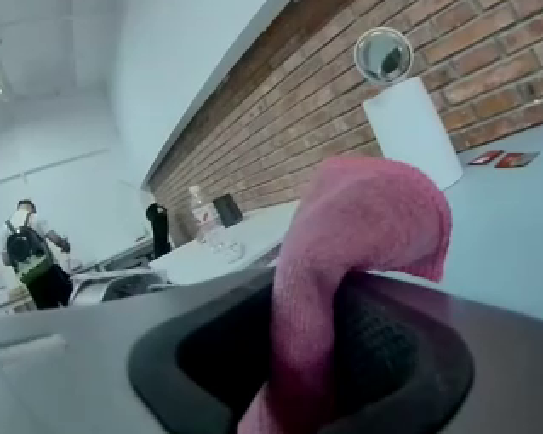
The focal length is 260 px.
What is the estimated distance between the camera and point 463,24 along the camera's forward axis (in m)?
0.376

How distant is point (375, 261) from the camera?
0.309ft

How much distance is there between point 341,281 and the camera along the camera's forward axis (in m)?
0.093

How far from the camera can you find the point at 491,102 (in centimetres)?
42.5

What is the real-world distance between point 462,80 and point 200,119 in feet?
4.809

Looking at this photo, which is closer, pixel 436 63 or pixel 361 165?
pixel 361 165

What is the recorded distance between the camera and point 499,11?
30.2 centimetres

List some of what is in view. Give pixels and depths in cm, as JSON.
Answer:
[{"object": "pink cloth", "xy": [344, 259], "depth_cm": 9.0}]

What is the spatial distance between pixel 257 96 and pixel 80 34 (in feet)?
8.735

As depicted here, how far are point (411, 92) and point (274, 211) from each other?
2.652 ft

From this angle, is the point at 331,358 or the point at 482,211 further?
the point at 482,211

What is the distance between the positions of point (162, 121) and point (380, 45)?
1661 millimetres

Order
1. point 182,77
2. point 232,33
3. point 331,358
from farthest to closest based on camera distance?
point 182,77
point 232,33
point 331,358

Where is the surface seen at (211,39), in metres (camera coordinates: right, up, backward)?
(-0.275, 0.718, -0.902)

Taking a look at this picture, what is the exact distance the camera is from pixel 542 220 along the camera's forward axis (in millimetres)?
184

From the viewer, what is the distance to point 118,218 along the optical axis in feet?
10.875

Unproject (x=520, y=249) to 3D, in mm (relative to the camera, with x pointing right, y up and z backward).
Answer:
(225, -46, -181)

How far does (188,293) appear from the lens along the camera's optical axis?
8.2 centimetres
